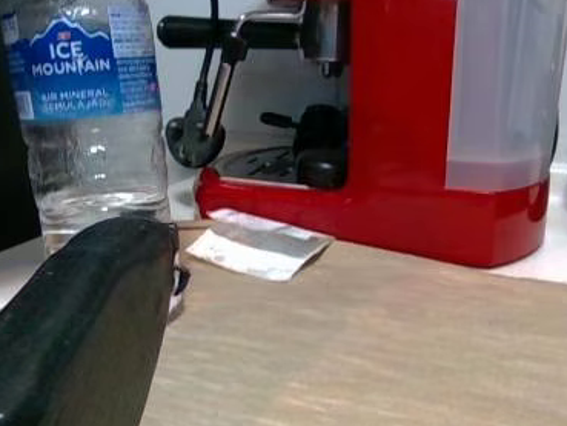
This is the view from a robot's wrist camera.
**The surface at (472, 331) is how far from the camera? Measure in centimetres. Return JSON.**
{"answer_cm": 29.9}

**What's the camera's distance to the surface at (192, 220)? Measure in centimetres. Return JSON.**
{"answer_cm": 43.7}

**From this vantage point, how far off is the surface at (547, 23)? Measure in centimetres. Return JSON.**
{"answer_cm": 37.4}

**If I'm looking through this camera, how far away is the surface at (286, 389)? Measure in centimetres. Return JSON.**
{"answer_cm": 24.8}

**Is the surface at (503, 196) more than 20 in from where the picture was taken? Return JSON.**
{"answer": false}

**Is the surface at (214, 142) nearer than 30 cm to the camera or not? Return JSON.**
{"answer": false}

